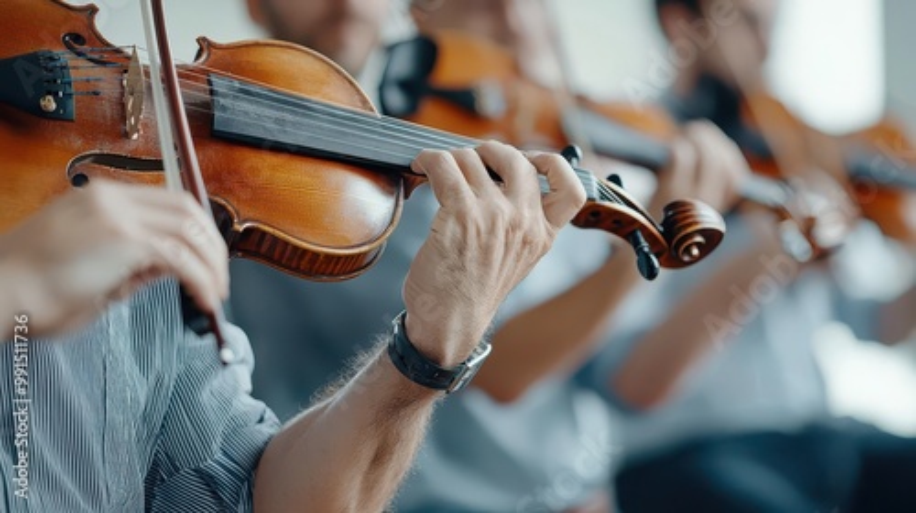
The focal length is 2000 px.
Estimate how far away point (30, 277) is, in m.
0.99
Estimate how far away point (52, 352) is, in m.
1.17
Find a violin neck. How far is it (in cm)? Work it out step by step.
Position in the image: (332, 130)
Edges: (215, 105), (599, 185)
Size in the image = √((599 − 215)² + (185 − 105)²) = 392 px
Actual size ≈ 23.8 cm
Depth = focal length × actual size / size in the image = 2000 × 23.8 / 392 = 121.4 cm
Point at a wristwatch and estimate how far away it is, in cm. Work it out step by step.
Position in the image: (429, 367)
Edges: (389, 347), (473, 376)
Size in the image = √((473 − 389)² + (376 − 347)²) = 89 px
Actual size ≈ 5.5 cm
Depth = focal length × actual size / size in the image = 2000 × 5.5 / 89 = 123.6 cm
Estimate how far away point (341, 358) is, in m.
1.62
